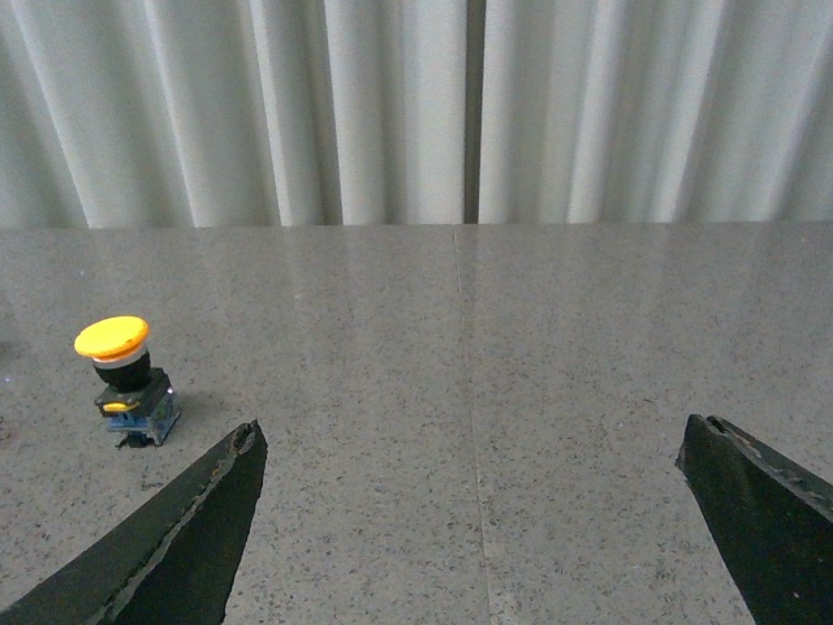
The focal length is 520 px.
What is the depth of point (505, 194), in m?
0.659
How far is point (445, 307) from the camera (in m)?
0.476
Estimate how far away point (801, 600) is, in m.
0.074
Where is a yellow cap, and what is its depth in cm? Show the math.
Pixel: (111, 339)
Opposite edges: (77, 337), (145, 337)
Apparent size = 145 − 77 = 68 px
Physical size ≈ 3.8 cm
Distance from the camera = focal length × physical size ÷ apparent size = 520 × 3.8 ÷ 68 = 29.1 cm
